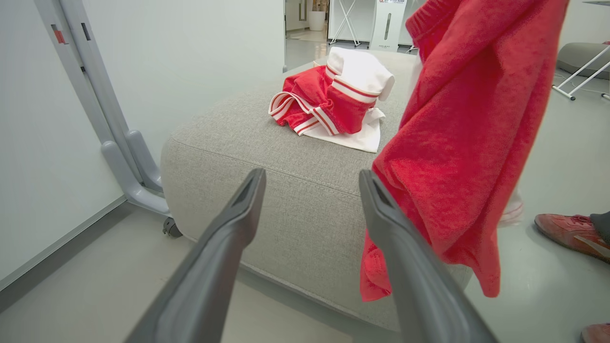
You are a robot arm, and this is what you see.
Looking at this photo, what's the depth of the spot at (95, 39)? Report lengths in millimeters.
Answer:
Estimated at 483 millimeters.
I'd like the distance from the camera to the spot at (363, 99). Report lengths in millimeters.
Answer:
Close to 306 millimeters.
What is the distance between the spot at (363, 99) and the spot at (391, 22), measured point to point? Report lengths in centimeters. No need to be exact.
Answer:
I'd say 298 centimeters.
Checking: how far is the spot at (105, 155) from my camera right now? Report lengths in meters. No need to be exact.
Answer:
Close to 0.56 meters.
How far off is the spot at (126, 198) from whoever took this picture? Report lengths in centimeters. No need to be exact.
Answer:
I'd say 63 centimeters.
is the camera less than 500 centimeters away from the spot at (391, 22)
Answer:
yes
